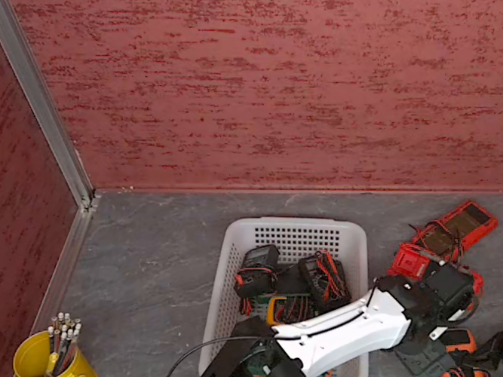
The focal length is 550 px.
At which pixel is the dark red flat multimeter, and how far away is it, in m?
(458, 229), 1.128 m
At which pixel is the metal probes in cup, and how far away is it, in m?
(64, 329), 0.809 m
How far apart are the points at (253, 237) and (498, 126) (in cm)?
55.5
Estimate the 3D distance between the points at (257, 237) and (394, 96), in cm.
38.3
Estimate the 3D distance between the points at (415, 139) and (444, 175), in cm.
14.2
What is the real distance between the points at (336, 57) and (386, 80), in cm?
10.8
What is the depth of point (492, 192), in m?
1.268
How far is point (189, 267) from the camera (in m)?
1.103
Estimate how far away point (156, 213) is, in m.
1.203
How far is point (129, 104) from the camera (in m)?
1.090
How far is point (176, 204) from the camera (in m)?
1.218
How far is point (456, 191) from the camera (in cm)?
126.3
